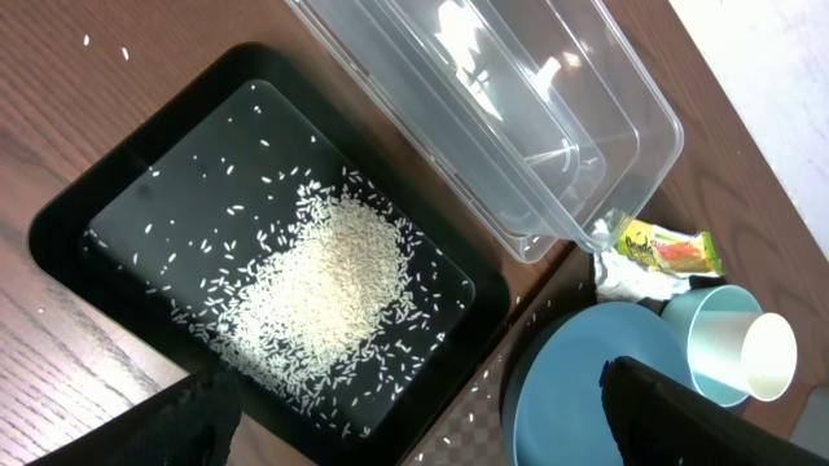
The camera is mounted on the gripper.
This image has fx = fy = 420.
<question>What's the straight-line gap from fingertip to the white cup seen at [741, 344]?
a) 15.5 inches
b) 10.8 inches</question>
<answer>a</answer>
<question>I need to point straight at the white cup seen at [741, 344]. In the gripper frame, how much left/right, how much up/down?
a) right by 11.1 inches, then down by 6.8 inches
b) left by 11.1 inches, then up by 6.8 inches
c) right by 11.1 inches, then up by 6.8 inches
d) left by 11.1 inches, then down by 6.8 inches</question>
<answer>a</answer>
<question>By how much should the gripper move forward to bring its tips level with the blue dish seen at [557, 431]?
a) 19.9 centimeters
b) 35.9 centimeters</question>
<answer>a</answer>
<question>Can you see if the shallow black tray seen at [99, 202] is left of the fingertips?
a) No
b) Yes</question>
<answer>b</answer>
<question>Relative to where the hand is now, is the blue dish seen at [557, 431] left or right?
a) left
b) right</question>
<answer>b</answer>
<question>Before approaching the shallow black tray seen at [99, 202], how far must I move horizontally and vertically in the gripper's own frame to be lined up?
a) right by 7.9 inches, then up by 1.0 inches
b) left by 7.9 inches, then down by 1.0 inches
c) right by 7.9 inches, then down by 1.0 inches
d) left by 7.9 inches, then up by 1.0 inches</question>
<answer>b</answer>
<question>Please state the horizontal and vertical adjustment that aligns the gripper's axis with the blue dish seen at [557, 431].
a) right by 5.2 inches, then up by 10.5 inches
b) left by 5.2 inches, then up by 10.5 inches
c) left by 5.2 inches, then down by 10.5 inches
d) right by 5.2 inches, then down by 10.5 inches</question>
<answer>d</answer>
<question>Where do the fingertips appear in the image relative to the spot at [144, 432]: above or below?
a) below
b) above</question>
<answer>b</answer>
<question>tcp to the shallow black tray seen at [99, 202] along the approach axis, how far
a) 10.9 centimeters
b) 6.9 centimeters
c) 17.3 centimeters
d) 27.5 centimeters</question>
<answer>c</answer>
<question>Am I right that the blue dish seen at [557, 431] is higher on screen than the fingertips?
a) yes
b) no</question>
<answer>b</answer>
